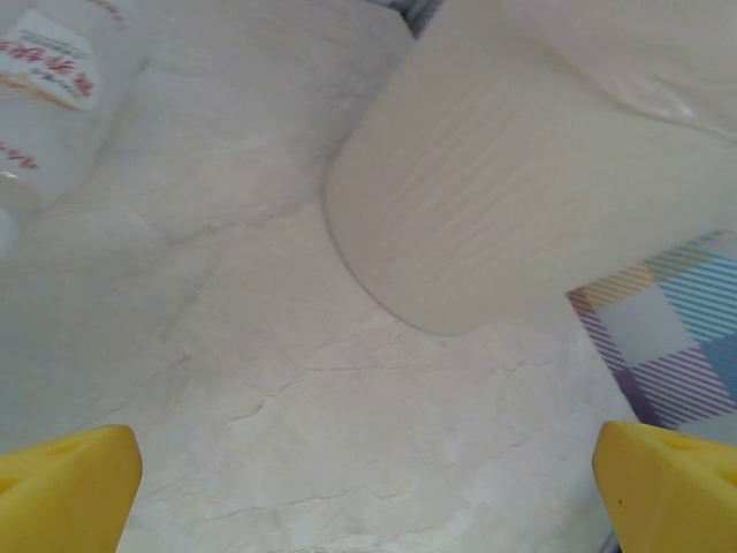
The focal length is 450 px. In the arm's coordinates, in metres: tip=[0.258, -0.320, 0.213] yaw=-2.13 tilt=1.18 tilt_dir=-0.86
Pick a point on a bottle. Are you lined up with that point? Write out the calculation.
Bottle: pixel (73, 54)
Where the gripper would land if it went straight down: (140, 537)
Gap right in the picture ≈ -0.111 m
Gap up in the picture ≈ 0.216 m
Picture right, in the arm's axes = (cos(yaw), sin(yaw)) = (cos(-2.13), sin(-2.13)) = (-0.531, -0.848)
Picture up, in the arm's axes = (-sin(yaw), cos(yaw)) = (0.848, -0.531)
Move = gap right × picture right + gap up × picture up = -0.111 × (-0.531, -0.848) + 0.216 × (0.848, -0.531) = (0.242, -0.021) m
New position = tip + move = (0.258, -0.320) + (0.242, -0.021) = (0.500, -0.341) m
Distance to move = √(0.242² + (-0.021)²) = 0.243 m
Lined up (within 0.02 m)? 0.243 ≥ 0.02, so no
